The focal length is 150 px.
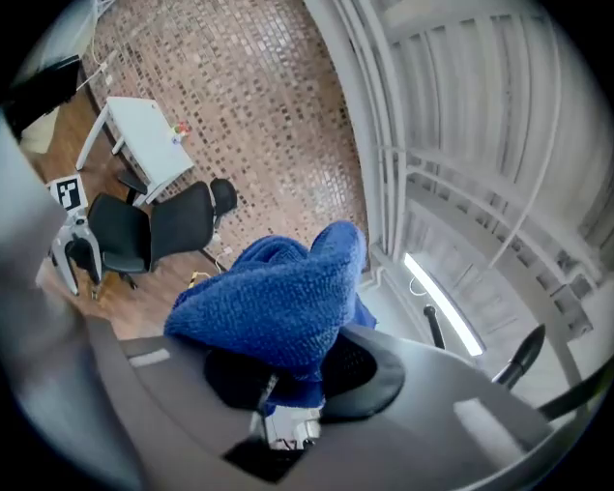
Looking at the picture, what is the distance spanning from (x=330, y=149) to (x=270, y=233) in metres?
1.250

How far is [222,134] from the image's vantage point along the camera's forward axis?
1047 millimetres

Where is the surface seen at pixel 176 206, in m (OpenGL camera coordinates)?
(-0.899, 0.263, -0.788)

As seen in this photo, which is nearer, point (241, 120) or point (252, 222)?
point (241, 120)

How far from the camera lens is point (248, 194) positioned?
150.3cm

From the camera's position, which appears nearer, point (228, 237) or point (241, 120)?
point (241, 120)

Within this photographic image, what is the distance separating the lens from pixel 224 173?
4.236ft

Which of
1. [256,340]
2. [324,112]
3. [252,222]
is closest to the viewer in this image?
[256,340]

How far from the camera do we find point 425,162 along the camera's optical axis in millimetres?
1079

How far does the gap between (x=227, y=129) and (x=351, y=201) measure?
5.346 feet

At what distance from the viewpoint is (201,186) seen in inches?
33.81

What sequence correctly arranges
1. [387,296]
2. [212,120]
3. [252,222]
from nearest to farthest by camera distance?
[212,120]
[252,222]
[387,296]

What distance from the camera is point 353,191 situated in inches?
69.07

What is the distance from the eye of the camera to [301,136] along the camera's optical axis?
1233mm

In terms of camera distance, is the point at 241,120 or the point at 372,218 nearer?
the point at 241,120

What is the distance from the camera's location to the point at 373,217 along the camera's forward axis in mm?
2085

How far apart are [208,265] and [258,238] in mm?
867

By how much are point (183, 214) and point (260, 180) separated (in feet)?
2.887

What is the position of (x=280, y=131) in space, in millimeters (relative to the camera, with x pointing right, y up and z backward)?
(-250, 1080, -1164)

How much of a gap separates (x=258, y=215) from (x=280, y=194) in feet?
1.216

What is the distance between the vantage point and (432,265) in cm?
171.6

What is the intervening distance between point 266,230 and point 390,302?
247.7cm

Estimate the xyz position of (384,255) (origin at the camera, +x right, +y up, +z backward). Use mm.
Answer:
(1313, -178, -2311)
